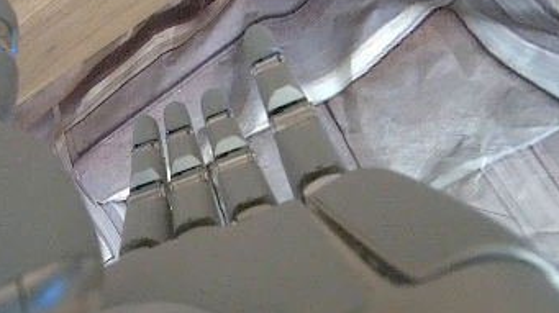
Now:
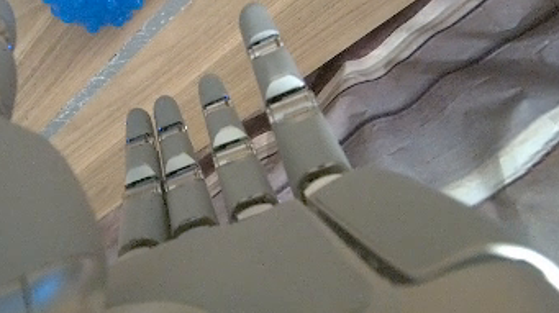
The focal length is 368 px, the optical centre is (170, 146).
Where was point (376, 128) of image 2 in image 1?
[264, 27]
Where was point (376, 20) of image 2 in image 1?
out of view
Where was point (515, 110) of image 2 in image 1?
[368, 18]
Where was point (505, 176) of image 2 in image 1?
[353, 74]
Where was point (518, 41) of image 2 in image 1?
out of view
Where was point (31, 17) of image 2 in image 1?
out of view
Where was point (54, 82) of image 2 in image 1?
out of view
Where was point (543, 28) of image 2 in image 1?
out of view
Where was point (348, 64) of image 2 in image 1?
out of view
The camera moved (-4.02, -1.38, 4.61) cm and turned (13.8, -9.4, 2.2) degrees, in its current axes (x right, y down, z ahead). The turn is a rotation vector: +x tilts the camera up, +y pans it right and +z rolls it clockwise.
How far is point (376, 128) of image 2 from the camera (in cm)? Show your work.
Same point in image 1: (264, 27)
Lens distortion: small, but non-square pixels can throw off triangulation
Depth ≈ 42.1 cm
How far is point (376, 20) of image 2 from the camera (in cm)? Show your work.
Same point in image 1: out of view, so can't triangulate
Depth ≈ 42.1 cm
